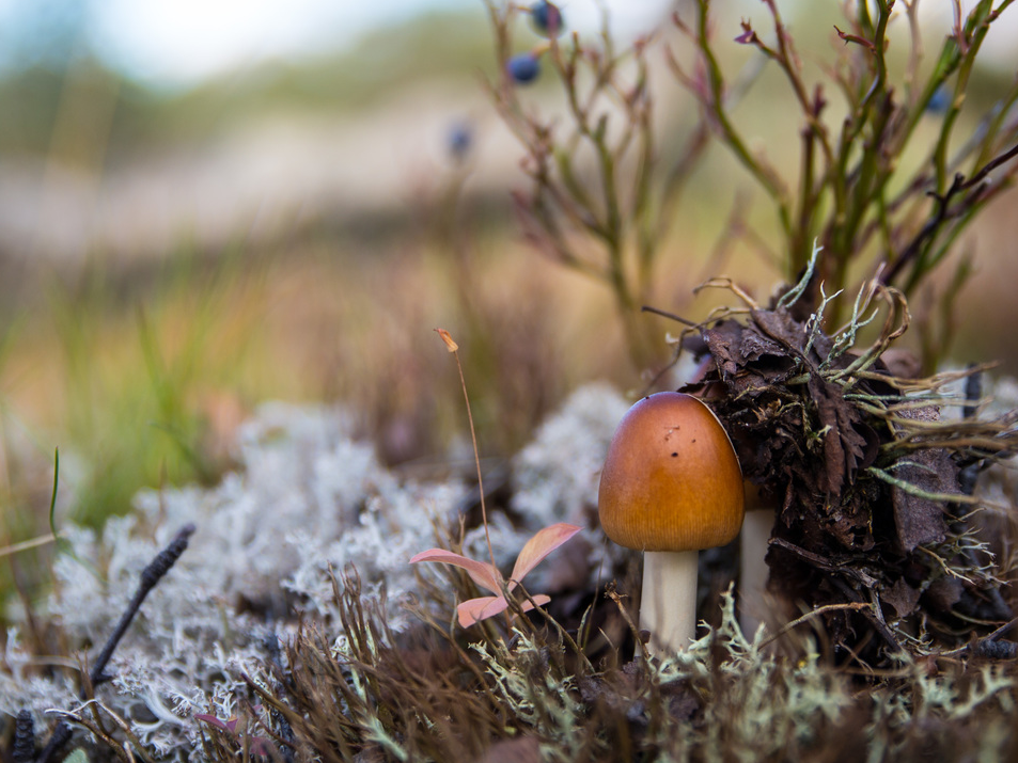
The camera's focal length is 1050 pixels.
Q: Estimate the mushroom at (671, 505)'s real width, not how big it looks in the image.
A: 0.9 inches.
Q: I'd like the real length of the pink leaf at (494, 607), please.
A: 0.7 inches.
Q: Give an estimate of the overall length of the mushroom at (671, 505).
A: 1.7 inches.
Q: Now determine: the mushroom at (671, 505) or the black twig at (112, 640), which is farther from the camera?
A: The black twig.
